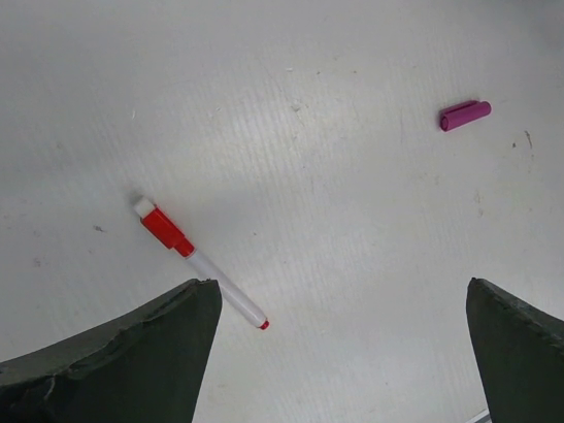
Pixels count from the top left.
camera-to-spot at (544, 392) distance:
8.1 cm
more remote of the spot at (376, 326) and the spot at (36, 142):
the spot at (376, 326)
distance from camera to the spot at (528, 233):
36.1 cm
